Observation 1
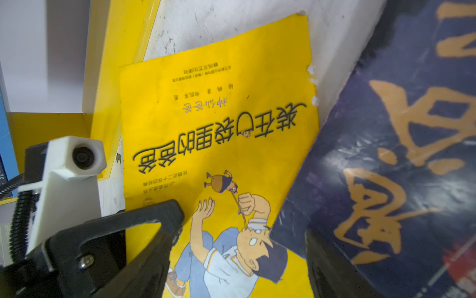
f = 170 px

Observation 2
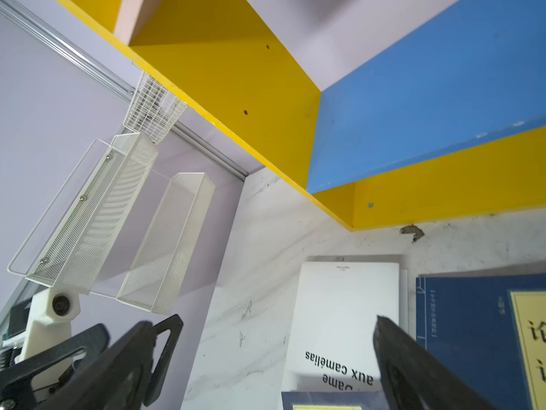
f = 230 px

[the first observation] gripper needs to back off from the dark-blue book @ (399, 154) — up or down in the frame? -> down
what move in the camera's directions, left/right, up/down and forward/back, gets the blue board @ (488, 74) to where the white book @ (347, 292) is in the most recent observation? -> 80 millimeters to the left, 239 millimeters down, 134 millimeters forward
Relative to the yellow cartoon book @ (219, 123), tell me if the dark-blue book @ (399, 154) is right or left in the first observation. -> right
